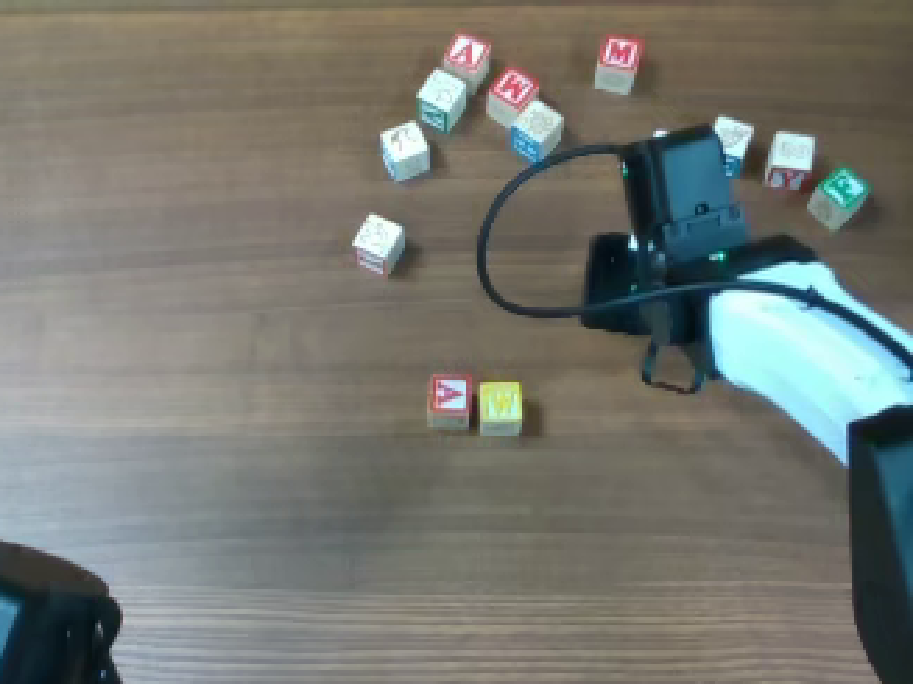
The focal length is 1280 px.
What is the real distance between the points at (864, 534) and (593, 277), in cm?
38.4
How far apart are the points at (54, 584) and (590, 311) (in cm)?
51.1
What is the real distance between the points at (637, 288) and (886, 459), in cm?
35.1
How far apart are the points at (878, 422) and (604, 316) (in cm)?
37.8
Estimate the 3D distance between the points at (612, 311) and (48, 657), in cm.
52.8
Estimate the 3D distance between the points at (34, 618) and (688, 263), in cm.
42.2
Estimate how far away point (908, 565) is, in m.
0.507
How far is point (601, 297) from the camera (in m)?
0.875
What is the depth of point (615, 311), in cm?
87.8
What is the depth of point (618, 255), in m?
0.870
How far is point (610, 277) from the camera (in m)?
0.873
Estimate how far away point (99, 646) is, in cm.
59.3
